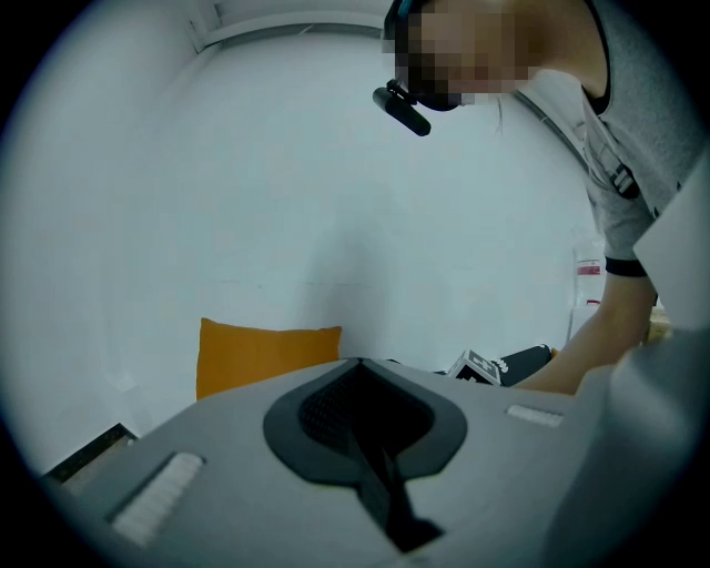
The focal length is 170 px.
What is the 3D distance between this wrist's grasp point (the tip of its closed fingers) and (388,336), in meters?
0.419

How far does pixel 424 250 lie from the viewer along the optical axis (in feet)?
1.686

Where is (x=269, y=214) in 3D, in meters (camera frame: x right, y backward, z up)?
(-0.264, -0.456, 0.205)

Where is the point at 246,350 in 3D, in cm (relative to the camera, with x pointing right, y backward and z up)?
(-28.0, -36.9, -17.5)

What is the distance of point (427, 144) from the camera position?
519 mm

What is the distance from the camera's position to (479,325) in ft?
1.756

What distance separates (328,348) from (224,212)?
0.533 metres

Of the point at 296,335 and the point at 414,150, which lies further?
the point at 414,150

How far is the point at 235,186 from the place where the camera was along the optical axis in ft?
1.434

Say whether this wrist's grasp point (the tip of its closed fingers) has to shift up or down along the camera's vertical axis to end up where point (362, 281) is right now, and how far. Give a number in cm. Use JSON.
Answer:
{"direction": "up", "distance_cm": 5.6}

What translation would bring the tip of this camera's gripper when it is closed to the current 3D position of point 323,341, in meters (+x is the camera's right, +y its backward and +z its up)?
(-0.097, -0.330, -0.109)

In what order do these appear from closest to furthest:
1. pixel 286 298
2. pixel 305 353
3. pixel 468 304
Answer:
pixel 305 353 → pixel 286 298 → pixel 468 304

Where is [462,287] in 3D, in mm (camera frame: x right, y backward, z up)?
(371, -529, -21)

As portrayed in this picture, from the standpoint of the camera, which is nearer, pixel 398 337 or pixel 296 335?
pixel 296 335

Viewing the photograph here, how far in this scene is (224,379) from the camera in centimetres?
32.3

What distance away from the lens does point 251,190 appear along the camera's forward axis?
0.446m

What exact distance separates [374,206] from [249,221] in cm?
39.2

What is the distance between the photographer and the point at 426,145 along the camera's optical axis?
518mm

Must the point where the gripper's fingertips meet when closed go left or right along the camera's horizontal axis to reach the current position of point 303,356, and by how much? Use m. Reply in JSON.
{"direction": "left", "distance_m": 0.142}

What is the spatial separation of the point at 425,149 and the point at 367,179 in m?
0.291

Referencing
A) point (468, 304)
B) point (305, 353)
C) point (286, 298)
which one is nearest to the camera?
point (305, 353)

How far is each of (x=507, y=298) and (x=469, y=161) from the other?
0.600 metres

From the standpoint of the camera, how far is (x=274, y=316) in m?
0.455

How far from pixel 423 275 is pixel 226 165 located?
77.3 cm

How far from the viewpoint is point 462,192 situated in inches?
20.89

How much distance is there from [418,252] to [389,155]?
0.359 meters
